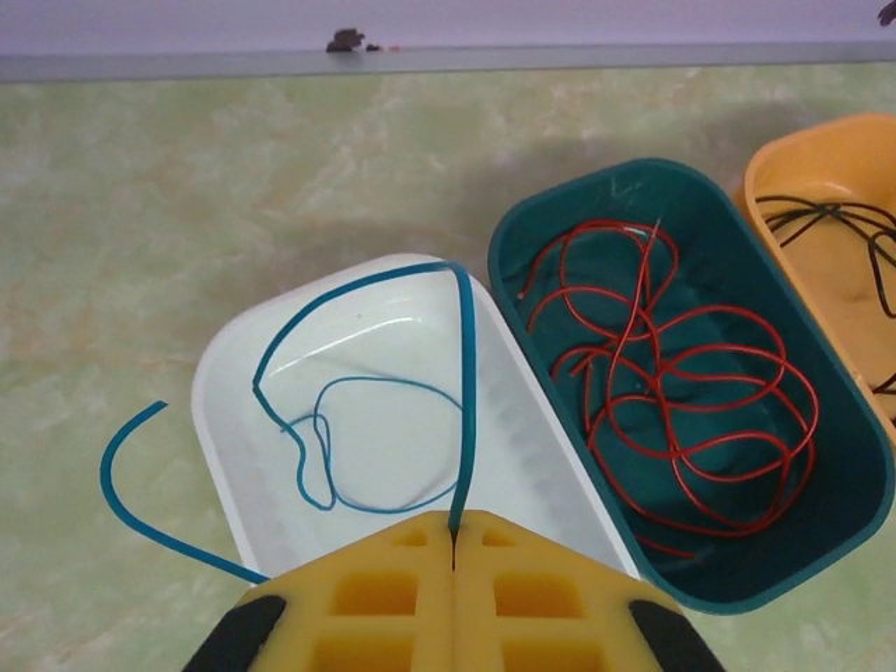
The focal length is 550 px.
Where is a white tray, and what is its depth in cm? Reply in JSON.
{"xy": [394, 328], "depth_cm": 34.8}
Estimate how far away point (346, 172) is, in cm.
39.0
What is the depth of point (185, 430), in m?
0.324
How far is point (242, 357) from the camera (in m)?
0.293
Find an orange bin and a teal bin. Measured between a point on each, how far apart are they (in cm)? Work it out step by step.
Orange bin: pixel (842, 160), depth ≈ 40.2 cm
Teal bin: pixel (730, 574), depth ≈ 29.8 cm
Offset in the image plane ≈ 29.4 cm
Depth offset = 40.2 - 29.8 = 10.4 cm
Straight-line distance = √(offset in the image plane² + depth offset²) = √(29.4² + 10.4²) = 31.2 cm
